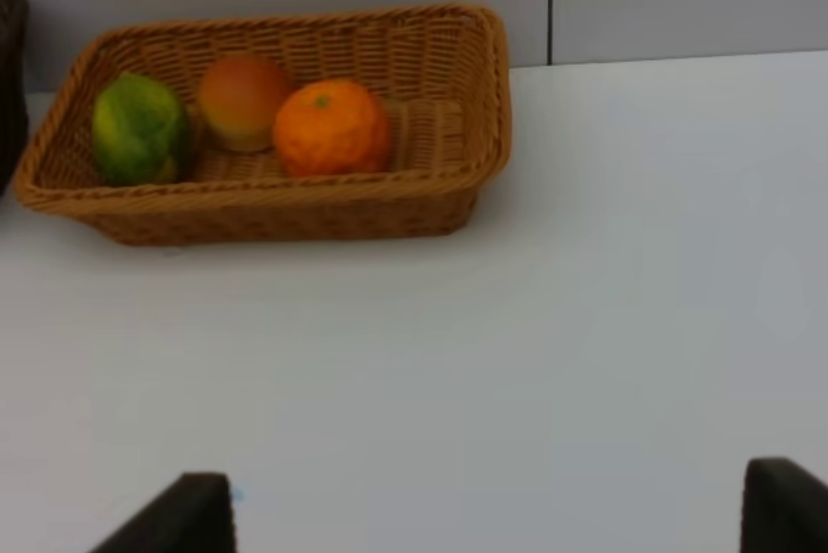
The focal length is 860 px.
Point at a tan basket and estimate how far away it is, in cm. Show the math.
Location: (289, 204)
Edge pixels: (28, 147), (512, 115)
Apparent span = √((512 - 28)² + (147 - 115)²) = 485 px
Real span ≈ 29.8 cm
Distance from the camera = focal length · real span / apparent span = 860 · 29.8 / 485 = 52.8 cm
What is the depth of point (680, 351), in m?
0.473
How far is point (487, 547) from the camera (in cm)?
40.2
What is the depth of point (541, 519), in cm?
40.9
